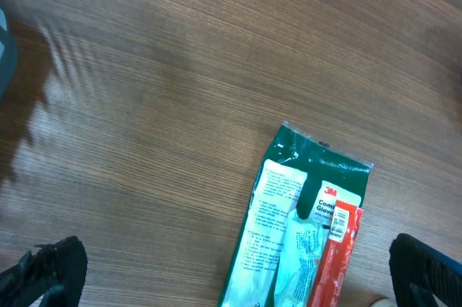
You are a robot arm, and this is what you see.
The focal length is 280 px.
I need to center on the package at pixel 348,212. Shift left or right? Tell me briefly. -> Right, as far as I can tell.
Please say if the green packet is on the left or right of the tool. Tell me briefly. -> The green packet? right.
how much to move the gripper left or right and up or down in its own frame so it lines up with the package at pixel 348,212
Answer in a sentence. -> It's 4.7 in to the right and 5.2 in down in the gripper's frame.
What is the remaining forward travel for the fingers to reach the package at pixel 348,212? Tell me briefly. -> Around 7.4 in to go.
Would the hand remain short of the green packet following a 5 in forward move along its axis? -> Yes.
